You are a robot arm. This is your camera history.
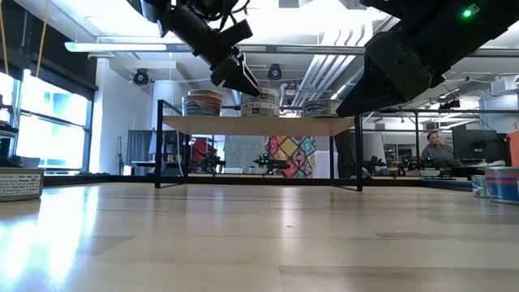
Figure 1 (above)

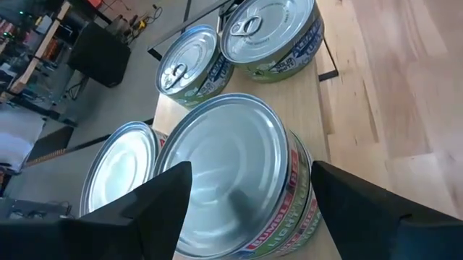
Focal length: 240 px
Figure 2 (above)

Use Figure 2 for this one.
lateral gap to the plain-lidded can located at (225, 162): left by 0.014 m
